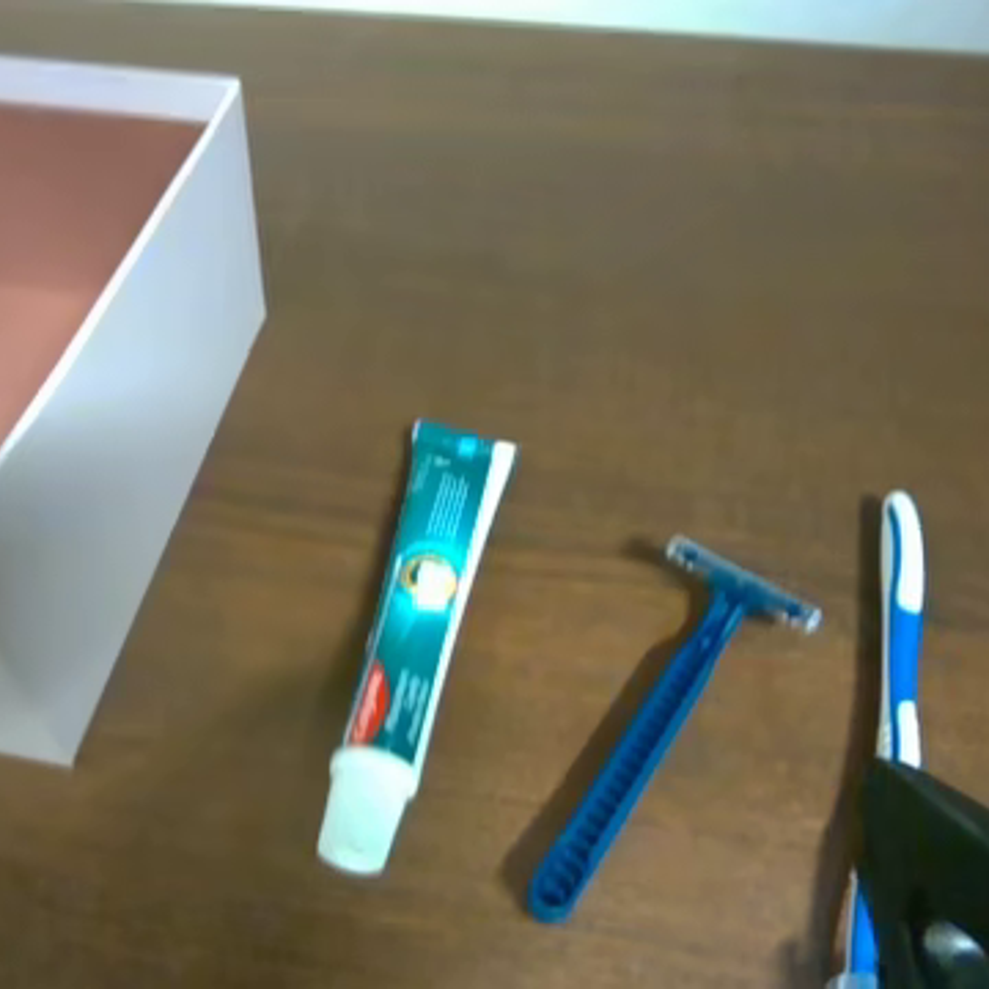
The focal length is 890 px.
- side-to-side offset of the toothbrush near [899, 545] from fingertips
- That's 0.153 m right.
- Could you work out how far sideways the hand has to go to line up with the blue razor near [748, 594]?
- It's 0.103 m right.
- What's the distance from my viewpoint to the toothbrush near [899, 545]?
- That's 0.264 m.
- my fingertips and the toothpaste tube near [460, 471]: how far apart?
- About 0.193 m from the toothpaste tube near [460, 471].
